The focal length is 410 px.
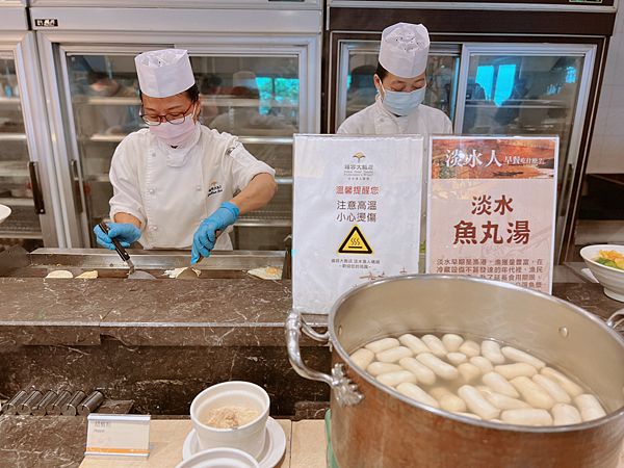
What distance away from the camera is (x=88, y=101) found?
3.19 meters

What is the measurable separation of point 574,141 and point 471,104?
785 millimetres

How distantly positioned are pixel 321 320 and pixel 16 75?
3.45m

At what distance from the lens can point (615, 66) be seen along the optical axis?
12.0ft

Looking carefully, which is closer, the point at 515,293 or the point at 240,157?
the point at 515,293

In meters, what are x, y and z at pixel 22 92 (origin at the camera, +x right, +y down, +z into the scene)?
(-2.08, -1.02, 2.95)

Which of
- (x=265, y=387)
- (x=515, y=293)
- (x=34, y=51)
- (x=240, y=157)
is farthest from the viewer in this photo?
(x=34, y=51)

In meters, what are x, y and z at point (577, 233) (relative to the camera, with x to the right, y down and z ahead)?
(2.64, -0.01, 4.09)

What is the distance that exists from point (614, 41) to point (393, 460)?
4445mm

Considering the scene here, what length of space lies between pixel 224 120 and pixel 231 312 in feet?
8.29

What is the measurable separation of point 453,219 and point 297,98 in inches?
99.9

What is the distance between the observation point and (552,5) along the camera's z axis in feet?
9.00

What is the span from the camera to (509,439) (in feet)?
1.52

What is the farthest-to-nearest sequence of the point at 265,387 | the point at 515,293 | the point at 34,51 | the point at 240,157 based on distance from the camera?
the point at 34,51
the point at 240,157
the point at 265,387
the point at 515,293

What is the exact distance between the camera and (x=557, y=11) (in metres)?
2.73

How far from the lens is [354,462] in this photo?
0.61 meters

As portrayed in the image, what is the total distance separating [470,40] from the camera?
2.81 meters

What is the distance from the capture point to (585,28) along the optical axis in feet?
9.04

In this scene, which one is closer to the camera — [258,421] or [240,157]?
[258,421]

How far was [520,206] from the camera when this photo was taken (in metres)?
0.96

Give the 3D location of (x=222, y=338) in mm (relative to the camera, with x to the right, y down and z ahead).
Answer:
(-224, 260, 1024)

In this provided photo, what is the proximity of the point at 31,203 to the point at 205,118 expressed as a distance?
1.63 meters
